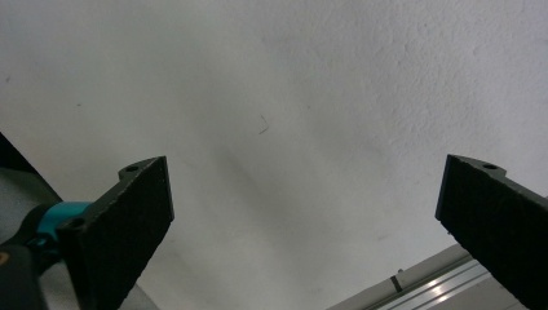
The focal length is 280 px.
Point x=182, y=39 — depth, in m? Just the number. Answer: 0.120
What's the camera's distance to point x=228, y=119, in m? Just the number. Answer: 0.130
Order point x=184, y=234 and point x=220, y=23 by distance to the camera: which is closest? Answer: point x=220, y=23
Distance between point x=220, y=23 and point x=352, y=231 please
(Unit: m) Just the number. Answer: 0.122
which is deeper point x=352, y=231 or point x=79, y=119 Answer: point x=352, y=231
